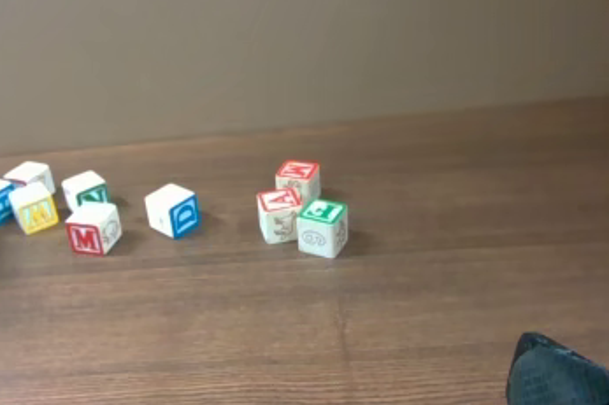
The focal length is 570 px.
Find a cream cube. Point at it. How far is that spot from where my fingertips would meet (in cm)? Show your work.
Where the fingertips would meet: pixel (233, 360), depth ≈ 9.5 cm
Cream cube: pixel (172, 202), depth ≈ 45.7 cm
Ahead = object depth - fingertip depth = 45.7 - 9.5 = 36.2 cm
Right of the fingertips ≈ -4.9 cm
Down from the fingertips ≈ 0.6 cm
Total distance = √(ahead² + right² + down²) = √(36.2² + (-4.9)² + 0.6²) = 36.5 cm
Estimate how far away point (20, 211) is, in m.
0.482
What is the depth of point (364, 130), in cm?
61.6
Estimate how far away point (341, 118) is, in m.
0.643
